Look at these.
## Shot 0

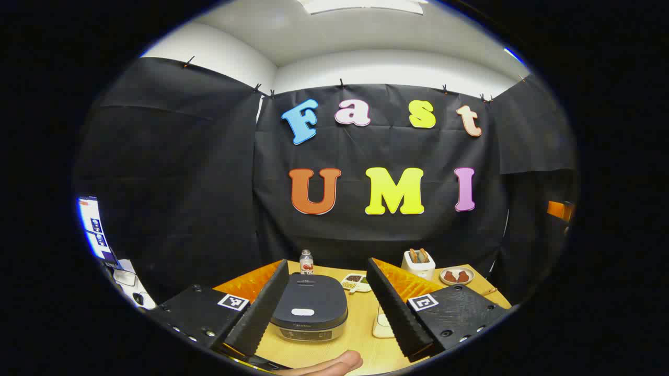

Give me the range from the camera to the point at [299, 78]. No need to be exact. 149 cm from the camera.
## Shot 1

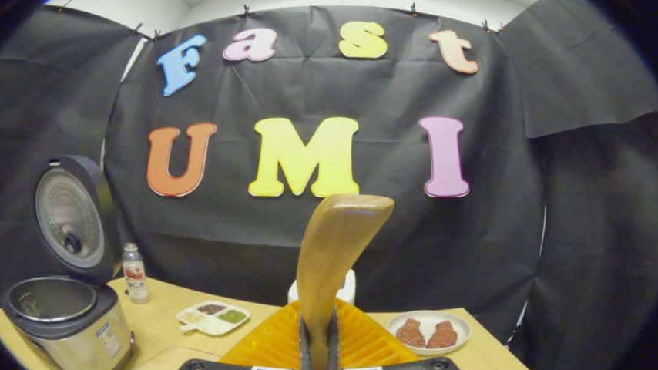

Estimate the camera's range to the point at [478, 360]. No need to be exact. Close to 29 cm.
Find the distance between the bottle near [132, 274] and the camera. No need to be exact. 45 cm or so.
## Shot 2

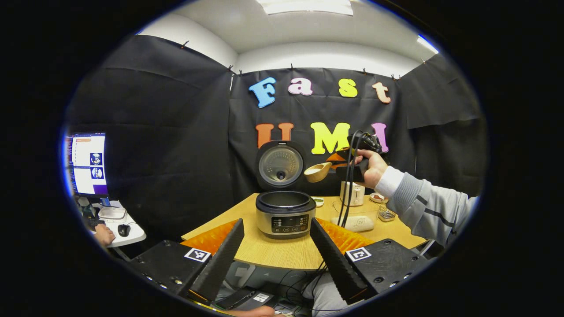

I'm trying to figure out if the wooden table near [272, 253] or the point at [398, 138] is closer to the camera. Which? Closer: the wooden table near [272, 253]
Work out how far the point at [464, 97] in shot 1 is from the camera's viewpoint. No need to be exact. 76 cm from the camera.
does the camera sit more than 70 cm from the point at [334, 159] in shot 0 Yes.
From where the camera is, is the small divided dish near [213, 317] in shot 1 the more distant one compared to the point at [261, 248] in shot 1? No.
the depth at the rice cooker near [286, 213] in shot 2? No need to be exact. Estimated at 41 cm.
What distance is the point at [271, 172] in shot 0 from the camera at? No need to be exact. Roughly 98 cm from the viewpoint.
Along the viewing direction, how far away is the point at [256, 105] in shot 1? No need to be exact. Its depth is about 80 cm.
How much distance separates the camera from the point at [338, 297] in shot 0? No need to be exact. I'd say 34 cm.
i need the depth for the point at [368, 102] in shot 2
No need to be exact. I'd say 100 cm.
